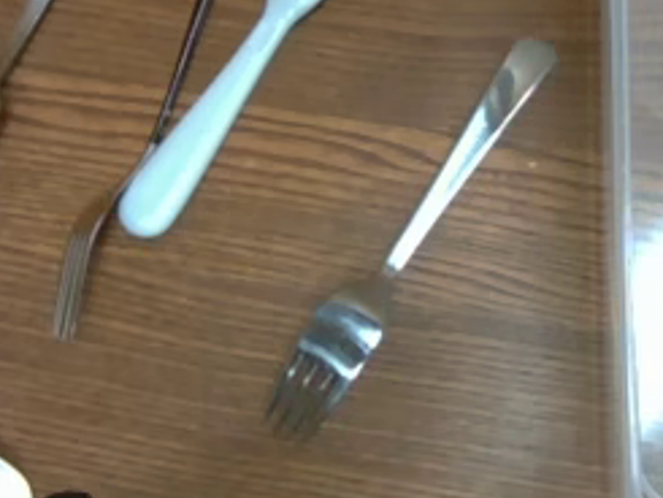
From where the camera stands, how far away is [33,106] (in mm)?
381

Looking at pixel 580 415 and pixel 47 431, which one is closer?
pixel 580 415

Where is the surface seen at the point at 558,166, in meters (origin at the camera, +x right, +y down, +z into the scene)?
(0.091, -0.033, 0.345)

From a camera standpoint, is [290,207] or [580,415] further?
[290,207]

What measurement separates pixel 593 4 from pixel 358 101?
0.107 meters

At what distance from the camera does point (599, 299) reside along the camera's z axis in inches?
13.12

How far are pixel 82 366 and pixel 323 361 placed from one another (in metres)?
0.089

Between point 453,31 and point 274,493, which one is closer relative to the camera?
point 274,493

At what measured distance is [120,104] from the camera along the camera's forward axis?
0.376 metres

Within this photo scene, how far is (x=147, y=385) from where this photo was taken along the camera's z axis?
0.354 meters

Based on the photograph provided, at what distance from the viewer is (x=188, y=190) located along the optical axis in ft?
1.184

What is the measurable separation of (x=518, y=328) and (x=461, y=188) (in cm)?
6.0

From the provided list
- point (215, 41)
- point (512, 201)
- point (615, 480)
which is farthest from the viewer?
point (215, 41)

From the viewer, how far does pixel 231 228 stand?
36.0cm

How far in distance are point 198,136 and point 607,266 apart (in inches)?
6.63

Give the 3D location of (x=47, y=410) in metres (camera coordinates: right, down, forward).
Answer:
(-0.101, 0.059, 0.358)

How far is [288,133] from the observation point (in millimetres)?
364

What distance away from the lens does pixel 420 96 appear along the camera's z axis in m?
0.359

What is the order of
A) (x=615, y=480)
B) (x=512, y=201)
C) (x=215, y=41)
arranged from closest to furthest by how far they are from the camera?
(x=615, y=480), (x=512, y=201), (x=215, y=41)

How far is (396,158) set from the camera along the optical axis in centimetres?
35.5

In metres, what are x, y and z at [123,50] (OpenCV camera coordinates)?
(-0.081, -0.081, 0.380)

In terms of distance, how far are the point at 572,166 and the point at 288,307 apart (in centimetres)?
12.5
